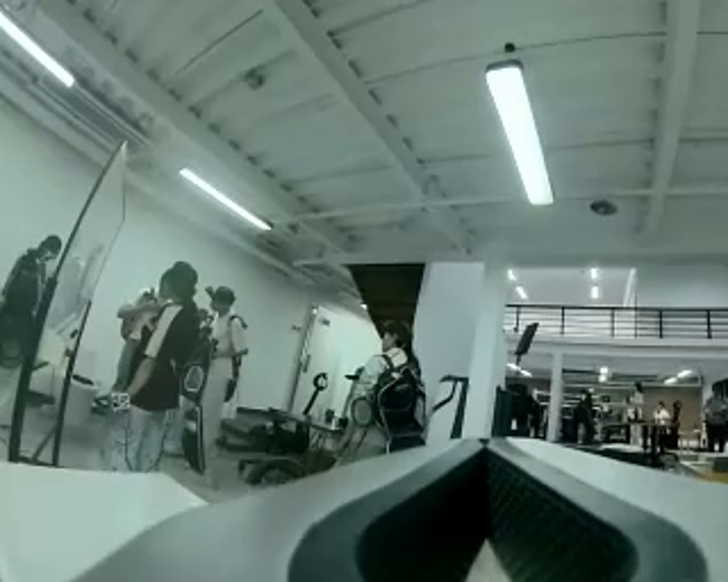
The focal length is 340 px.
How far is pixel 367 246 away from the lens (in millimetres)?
4364

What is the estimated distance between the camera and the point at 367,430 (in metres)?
2.02

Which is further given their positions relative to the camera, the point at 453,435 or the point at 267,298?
the point at 267,298

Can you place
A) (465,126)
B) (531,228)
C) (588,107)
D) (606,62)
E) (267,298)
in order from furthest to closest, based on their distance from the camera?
(267,298)
(531,228)
(465,126)
(588,107)
(606,62)

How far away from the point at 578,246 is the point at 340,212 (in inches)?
94.27

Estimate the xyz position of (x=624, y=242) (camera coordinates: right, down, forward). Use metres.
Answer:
(2.353, -0.438, 2.512)

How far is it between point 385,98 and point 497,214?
1588 millimetres

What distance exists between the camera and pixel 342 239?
4.45 metres

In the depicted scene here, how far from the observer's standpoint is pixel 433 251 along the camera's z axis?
378.5 centimetres

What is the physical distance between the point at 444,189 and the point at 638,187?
1.67m

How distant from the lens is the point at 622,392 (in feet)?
15.17

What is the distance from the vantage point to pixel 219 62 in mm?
2217

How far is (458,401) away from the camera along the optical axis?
3.47 m

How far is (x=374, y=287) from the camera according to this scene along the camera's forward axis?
4.92 m

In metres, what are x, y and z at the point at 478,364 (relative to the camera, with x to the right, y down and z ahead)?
(1.042, 0.713, 3.064)

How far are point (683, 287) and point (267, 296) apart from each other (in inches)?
263.69

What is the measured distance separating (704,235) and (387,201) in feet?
10.24

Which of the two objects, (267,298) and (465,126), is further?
(267,298)

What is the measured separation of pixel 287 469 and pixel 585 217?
12.336 ft

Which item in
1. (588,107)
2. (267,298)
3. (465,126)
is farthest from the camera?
(267,298)

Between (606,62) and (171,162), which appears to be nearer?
(606,62)

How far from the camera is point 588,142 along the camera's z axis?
1.82 m

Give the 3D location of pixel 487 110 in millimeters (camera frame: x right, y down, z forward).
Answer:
(737, -1172, 1921)
